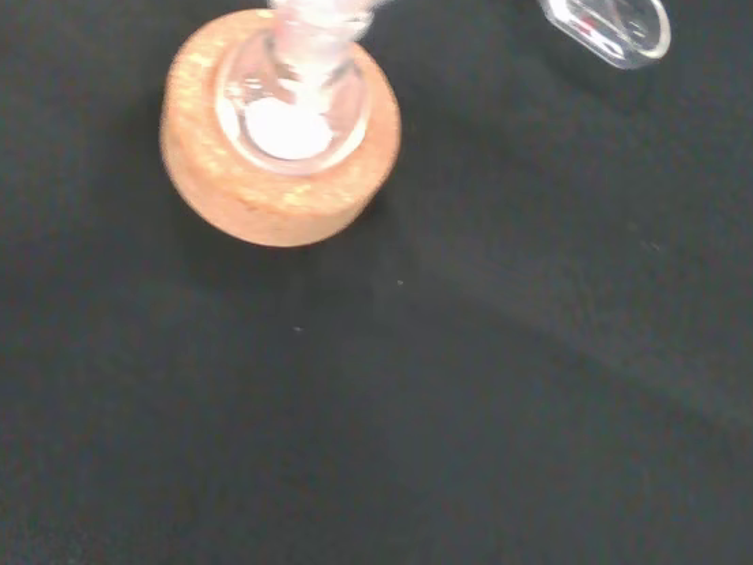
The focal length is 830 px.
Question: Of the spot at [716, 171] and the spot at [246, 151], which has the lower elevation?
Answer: The spot at [716, 171]

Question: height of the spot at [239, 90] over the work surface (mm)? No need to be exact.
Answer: 38 millimeters

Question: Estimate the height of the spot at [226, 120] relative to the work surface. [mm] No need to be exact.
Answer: 31 millimeters

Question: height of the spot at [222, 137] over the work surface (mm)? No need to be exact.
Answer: 30 millimeters

